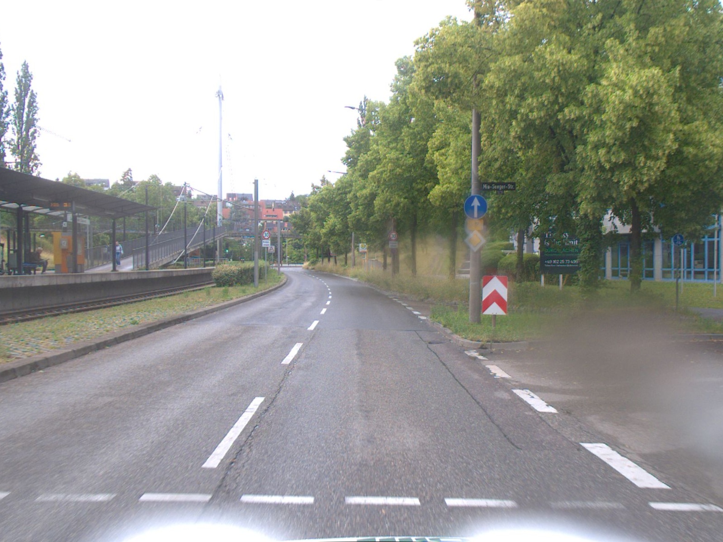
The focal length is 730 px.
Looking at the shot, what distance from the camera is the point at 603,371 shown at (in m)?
11.6

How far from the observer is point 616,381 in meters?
10.7

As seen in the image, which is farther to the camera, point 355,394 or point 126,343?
point 126,343

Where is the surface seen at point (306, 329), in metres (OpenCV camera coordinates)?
(-1.39, 1.42, 18.62)

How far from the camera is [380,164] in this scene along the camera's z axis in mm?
37907

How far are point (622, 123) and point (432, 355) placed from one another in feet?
17.6

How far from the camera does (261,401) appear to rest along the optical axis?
27.9ft

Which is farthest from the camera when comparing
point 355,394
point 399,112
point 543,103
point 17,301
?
point 399,112

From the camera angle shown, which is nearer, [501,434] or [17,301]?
[501,434]

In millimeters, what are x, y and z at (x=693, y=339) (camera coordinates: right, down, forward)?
(7449, 1475, 16231)

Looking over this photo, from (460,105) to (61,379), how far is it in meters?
10.7

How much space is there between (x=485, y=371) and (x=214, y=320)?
420 inches

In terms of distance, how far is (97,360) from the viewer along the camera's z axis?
1172 cm

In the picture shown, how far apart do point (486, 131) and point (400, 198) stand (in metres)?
19.4

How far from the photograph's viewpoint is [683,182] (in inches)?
621

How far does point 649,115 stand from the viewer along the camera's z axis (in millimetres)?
13369

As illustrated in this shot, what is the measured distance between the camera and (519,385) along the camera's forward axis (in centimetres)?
1032

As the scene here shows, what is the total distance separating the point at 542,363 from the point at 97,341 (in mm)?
7909

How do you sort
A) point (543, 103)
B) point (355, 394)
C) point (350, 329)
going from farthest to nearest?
point (350, 329) → point (543, 103) → point (355, 394)

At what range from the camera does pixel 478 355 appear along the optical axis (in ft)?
45.0

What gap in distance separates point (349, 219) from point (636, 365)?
40.1 metres

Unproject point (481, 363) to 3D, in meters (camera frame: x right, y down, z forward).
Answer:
(2.07, 1.52, 12.55)

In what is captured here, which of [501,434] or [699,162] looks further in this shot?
[699,162]
